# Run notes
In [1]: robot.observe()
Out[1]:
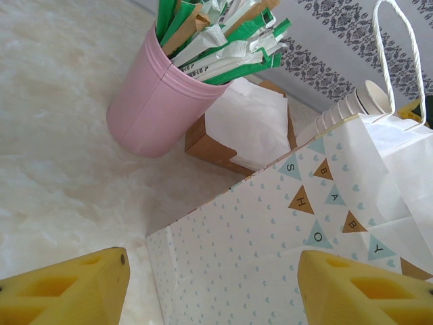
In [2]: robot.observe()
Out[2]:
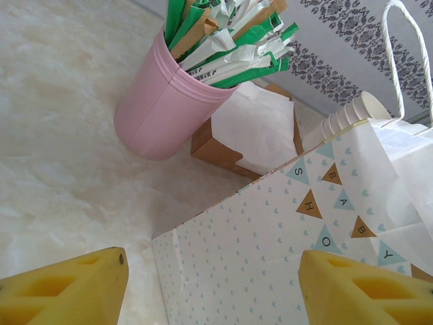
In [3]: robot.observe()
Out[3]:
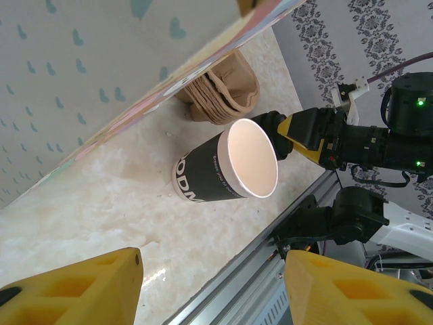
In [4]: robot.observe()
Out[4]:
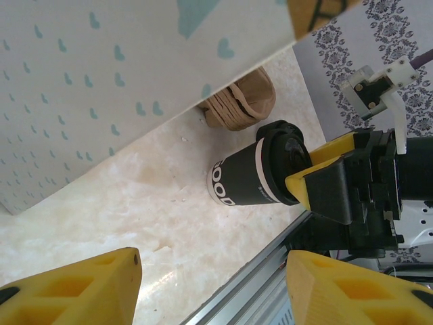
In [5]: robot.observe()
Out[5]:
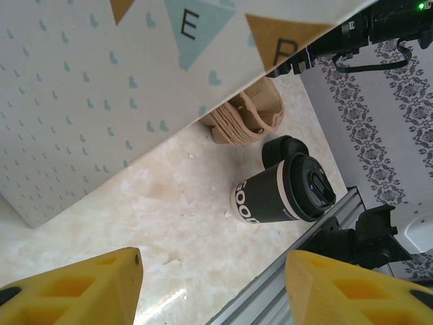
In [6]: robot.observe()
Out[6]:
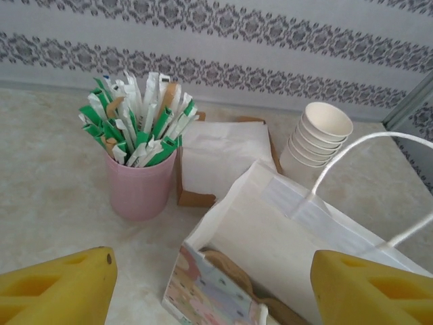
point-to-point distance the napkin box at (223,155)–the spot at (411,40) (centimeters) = 57.6
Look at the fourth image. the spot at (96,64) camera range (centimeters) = 6.7
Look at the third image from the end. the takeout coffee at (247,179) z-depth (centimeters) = 30.5
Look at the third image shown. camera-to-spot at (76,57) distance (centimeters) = 6.4
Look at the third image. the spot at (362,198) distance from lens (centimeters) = 43.9
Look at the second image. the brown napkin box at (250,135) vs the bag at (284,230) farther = brown napkin box
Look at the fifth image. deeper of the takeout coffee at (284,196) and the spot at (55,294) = takeout coffee at (284,196)
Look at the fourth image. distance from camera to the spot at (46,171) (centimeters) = 12.3
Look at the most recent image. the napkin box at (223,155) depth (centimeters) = 55.1
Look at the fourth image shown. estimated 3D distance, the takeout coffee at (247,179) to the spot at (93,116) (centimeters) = 24.0
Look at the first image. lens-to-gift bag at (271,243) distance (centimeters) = 17.9
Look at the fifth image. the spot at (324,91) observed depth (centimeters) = 76.7
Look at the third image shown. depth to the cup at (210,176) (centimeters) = 28.3
